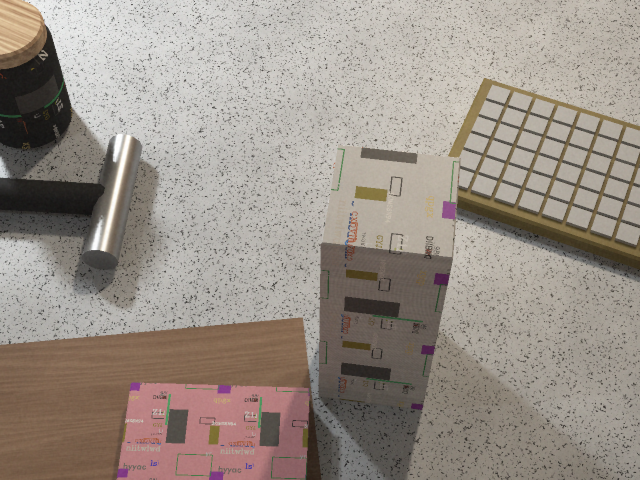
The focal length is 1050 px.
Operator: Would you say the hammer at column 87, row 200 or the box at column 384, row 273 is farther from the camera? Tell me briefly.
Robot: Looks like the hammer.
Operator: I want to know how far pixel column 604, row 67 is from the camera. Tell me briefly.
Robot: It's roughly 910 mm from the lens.
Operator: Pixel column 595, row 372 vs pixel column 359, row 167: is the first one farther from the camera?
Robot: Yes
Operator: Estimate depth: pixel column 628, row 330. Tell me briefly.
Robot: I'd say 763 mm.
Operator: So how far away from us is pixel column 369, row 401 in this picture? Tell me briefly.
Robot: It's about 725 mm away.
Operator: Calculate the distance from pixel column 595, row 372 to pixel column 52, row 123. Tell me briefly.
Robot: Just about 459 mm.
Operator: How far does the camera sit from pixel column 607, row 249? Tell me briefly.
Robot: Roughly 788 mm.
